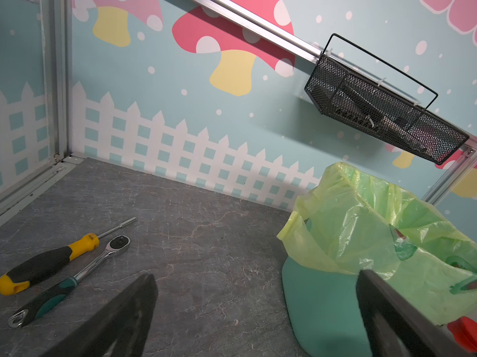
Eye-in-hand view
Prompt: whats the distance to the screwdriver near (43, 265) from the gripper fingers
Answer in a sentence.
Response: The screwdriver near (43, 265) is 34.0 cm away.

